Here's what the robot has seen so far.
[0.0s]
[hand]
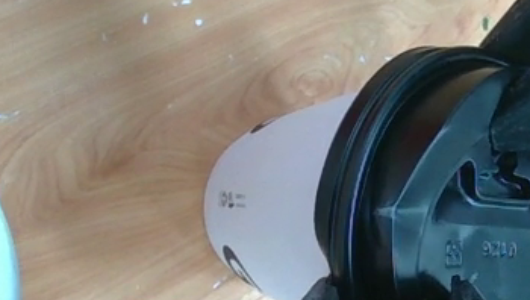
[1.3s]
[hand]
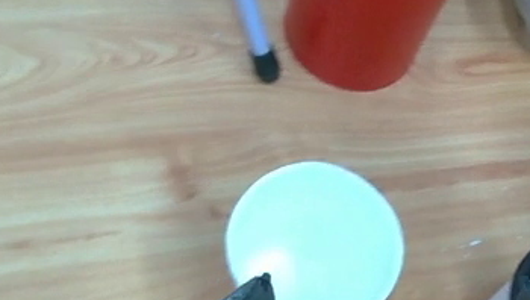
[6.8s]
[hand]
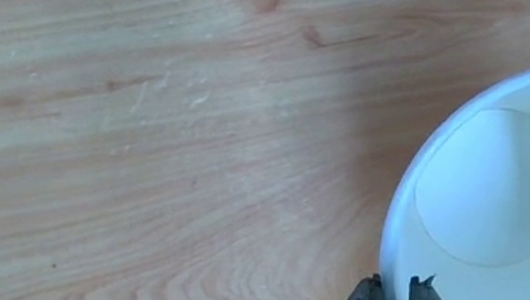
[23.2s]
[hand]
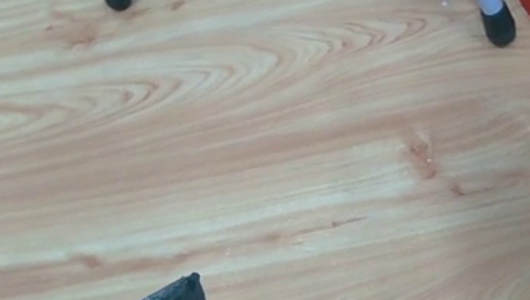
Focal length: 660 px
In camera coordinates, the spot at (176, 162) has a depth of 0.44 m.
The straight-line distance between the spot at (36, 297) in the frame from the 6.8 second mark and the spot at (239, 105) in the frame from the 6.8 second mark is 0.11 m.
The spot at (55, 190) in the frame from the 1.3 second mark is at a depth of 0.44 m.
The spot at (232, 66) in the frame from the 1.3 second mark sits 0.50 m from the camera.
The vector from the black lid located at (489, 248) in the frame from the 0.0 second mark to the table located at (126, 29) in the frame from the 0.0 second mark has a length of 0.14 m.
